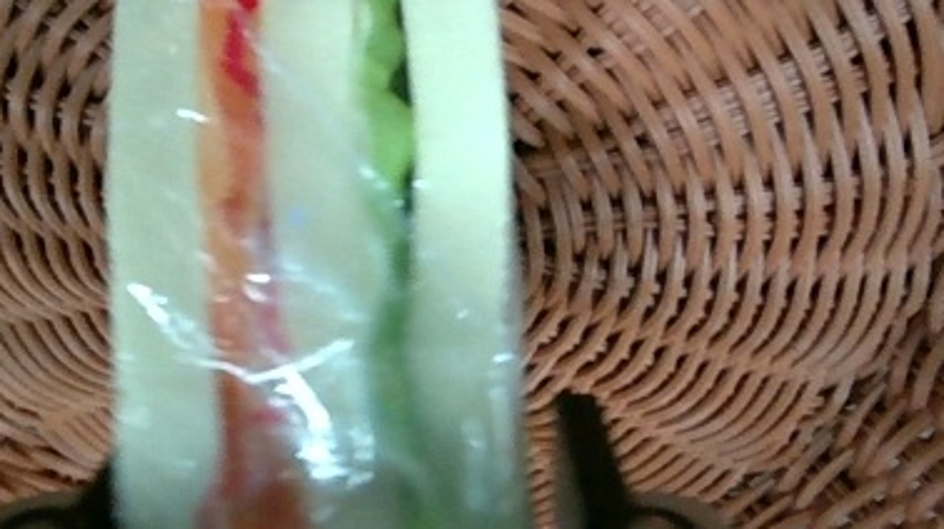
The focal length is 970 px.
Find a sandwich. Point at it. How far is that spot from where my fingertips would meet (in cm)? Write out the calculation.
Where the fingertips would meet: pixel (381, 433), depth ≈ 16.3 cm
Sandwich: pixel (320, 263), depth ≈ 11.9 cm
Ahead = object depth − fingertip depth = 11.9 − 16.3 = -4.4 cm
Right of the fingertips ≈ -0.4 cm
Down from the fingertips ≈ -3.5 cm
Total distance = √(ahead² + right² + down²) = √((-4.4)² + (-0.4)² + (-3.5)²) = 5.6 cm
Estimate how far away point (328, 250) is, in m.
0.119
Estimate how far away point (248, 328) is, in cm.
11.8
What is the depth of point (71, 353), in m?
0.210
